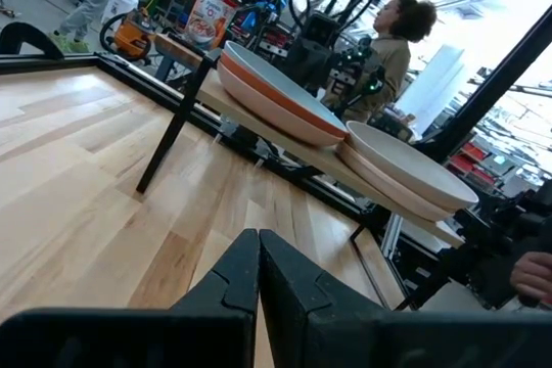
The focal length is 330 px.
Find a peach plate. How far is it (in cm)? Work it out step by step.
Position in the image: (253, 100)
Edge pixels: (218, 77), (329, 145)
Apparent size = √((329 - 218)² + (145 - 77)²) = 130 px
True size ≈ 15.3 cm
Depth = focal length × true size / apparent size = 330 × 15.3 / 130 = 38.8 cm
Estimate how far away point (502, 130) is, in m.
4.263
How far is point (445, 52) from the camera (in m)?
4.045
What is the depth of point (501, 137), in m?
4.270
